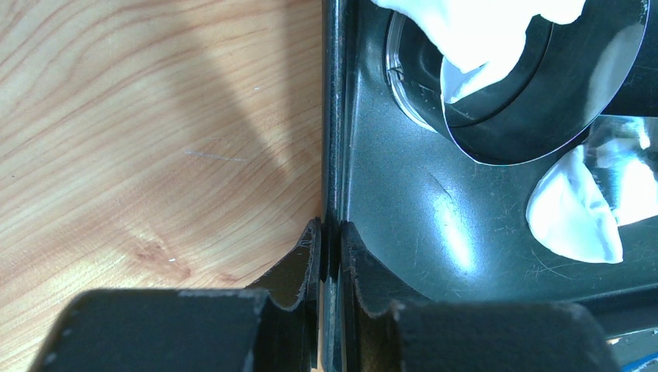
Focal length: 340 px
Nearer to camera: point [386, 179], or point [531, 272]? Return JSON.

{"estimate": "point [386, 179]"}

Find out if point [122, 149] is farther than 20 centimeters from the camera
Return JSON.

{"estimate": false}

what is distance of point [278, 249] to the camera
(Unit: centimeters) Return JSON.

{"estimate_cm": 15.6}

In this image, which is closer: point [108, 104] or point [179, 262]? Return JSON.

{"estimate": "point [108, 104]"}

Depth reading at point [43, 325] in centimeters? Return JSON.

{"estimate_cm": 14.8}

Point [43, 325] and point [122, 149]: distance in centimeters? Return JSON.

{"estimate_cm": 9.8}

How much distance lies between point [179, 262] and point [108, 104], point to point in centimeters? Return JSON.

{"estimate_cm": 7.2}

